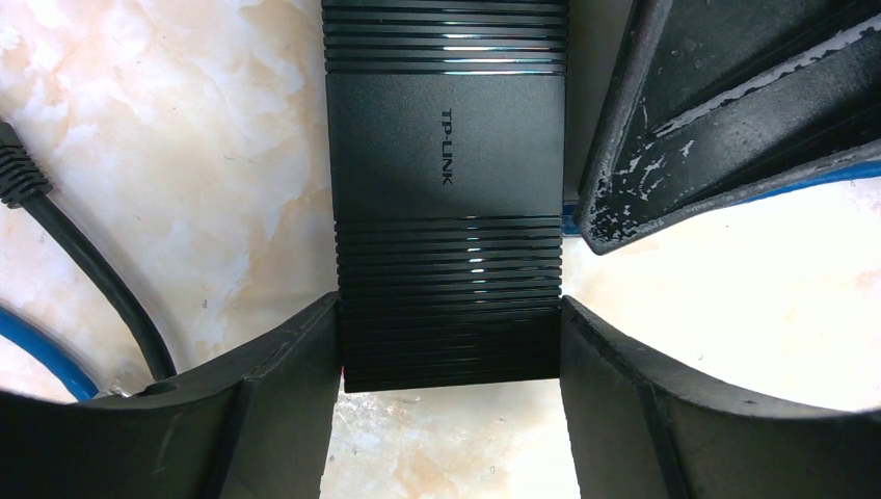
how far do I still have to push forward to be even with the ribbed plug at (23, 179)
1.4 centimetres
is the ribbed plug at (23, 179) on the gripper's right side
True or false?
False
